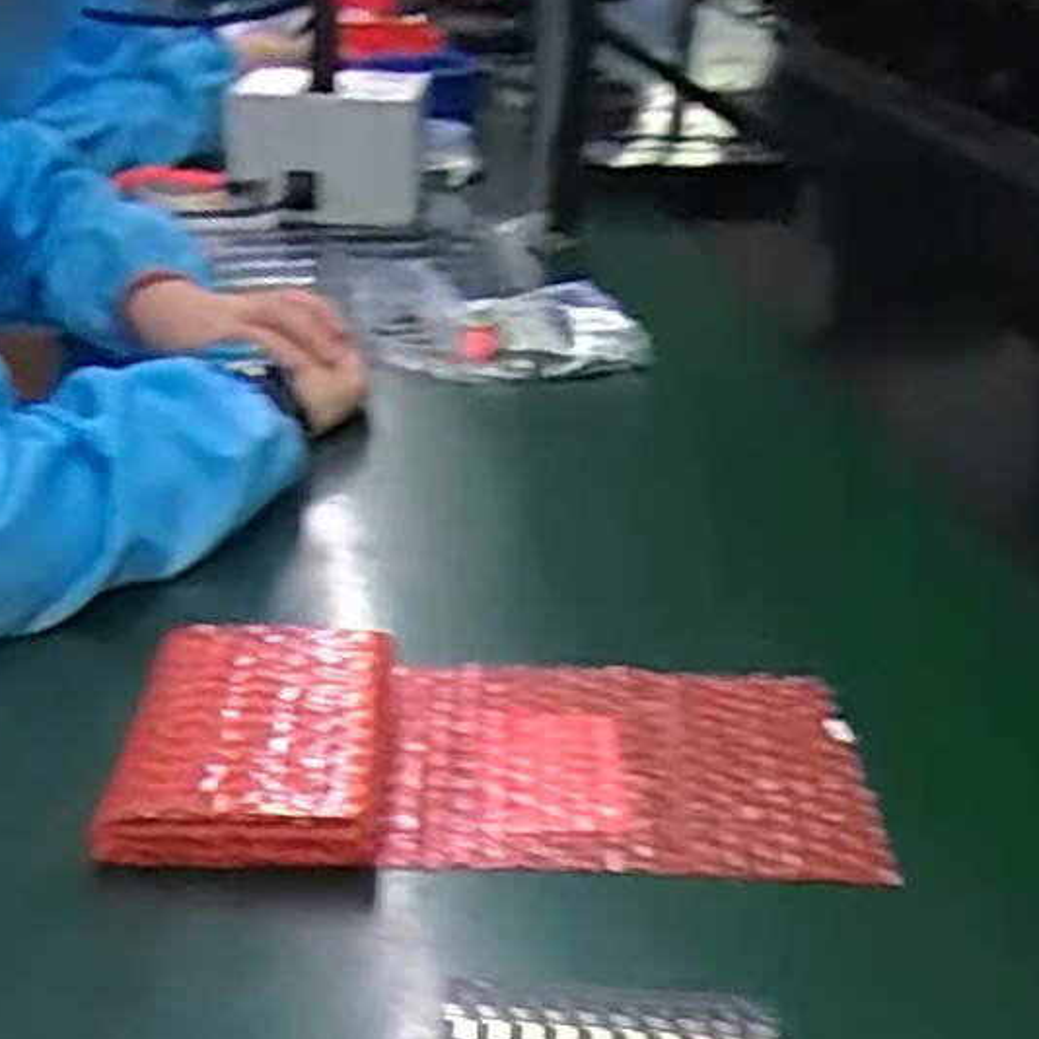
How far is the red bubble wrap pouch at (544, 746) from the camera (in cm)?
48.9
